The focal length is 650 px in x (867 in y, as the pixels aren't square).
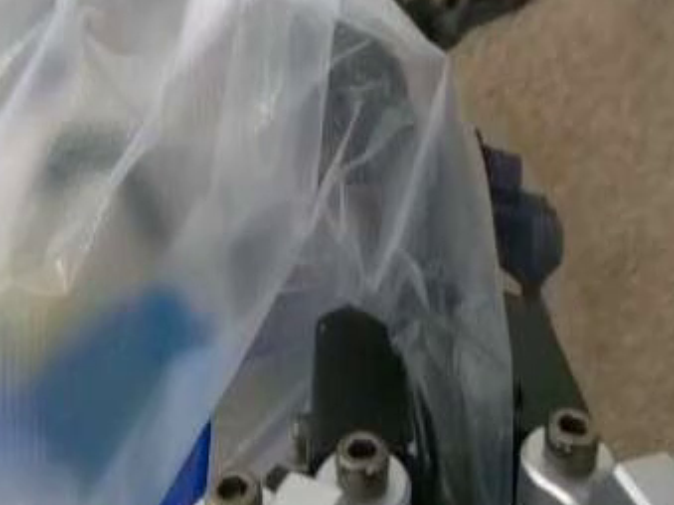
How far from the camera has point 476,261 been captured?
11.8 cm

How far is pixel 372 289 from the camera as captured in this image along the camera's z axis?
124mm

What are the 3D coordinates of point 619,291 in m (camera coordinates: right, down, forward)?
(0.165, 0.017, 0.375)

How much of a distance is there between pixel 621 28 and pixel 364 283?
35.2 cm

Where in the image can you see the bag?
(114,203)

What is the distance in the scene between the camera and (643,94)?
39.3 centimetres

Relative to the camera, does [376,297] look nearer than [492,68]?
Yes

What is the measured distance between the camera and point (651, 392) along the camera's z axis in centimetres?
35.2

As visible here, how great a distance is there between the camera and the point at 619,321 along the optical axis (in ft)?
1.22

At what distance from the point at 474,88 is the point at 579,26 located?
75mm

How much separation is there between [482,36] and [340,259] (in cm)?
37.2

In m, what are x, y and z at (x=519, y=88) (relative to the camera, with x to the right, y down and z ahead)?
(0.124, -0.083, 0.440)

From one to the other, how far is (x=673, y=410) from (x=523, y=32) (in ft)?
0.69

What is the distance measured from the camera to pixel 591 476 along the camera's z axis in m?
0.09

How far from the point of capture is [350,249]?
125mm

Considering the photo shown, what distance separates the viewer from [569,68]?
1.388 feet
